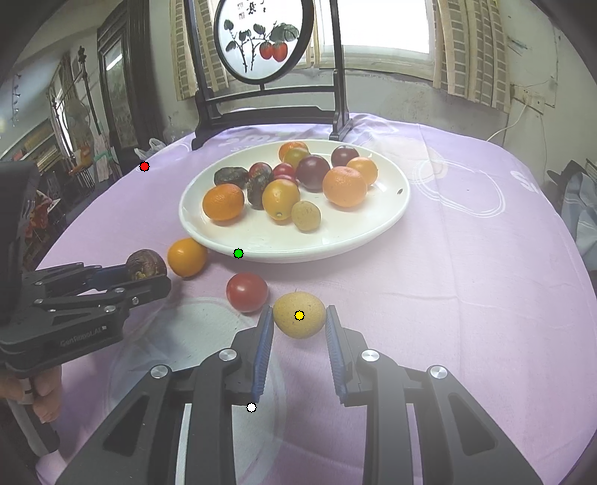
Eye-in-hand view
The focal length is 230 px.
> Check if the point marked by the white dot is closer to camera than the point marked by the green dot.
yes
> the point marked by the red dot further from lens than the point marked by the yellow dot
yes
